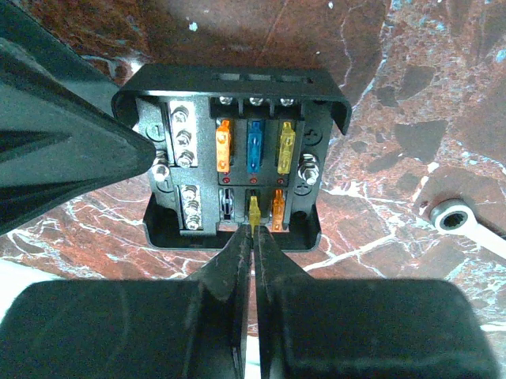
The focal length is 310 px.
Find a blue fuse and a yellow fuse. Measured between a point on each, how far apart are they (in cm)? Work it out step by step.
Blue fuse: at (255, 130), depth ≈ 12.0 cm
Yellow fuse: at (287, 140), depth ≈ 12.0 cm
Difference across the image ≈ 1.3 cm
Depth difference = 12.0 − 12.0 = 0.0 cm
Total distance = √(difference across the image² + depth difference²) = √(1.3² + 0.0²) = 1.3 cm
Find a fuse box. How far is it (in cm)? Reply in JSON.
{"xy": [239, 136], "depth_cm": 12.6}
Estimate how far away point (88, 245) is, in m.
0.206
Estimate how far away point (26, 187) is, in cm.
9.7
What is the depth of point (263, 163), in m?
0.135
